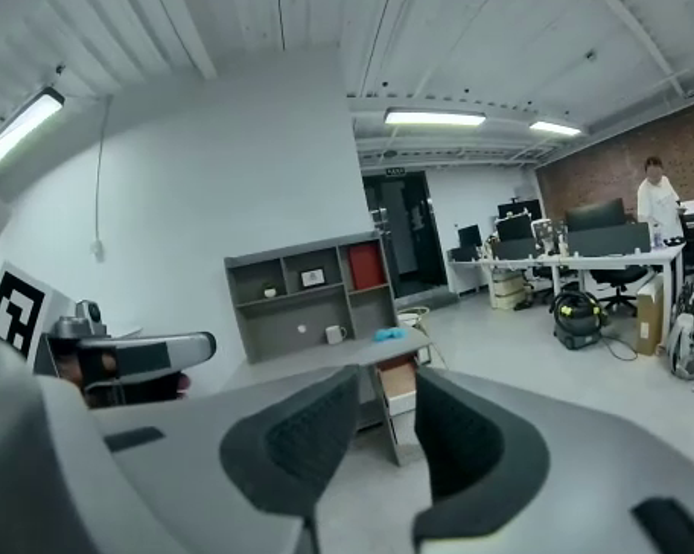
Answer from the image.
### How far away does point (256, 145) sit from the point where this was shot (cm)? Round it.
About 137 centimeters from the camera.

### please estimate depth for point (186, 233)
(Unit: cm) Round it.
Depth: 135 centimeters.

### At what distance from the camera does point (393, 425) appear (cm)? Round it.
Close to 116 centimeters.

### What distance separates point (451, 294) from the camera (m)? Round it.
Depth: 4.13 meters.

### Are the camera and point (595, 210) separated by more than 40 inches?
yes

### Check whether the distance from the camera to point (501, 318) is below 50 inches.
no

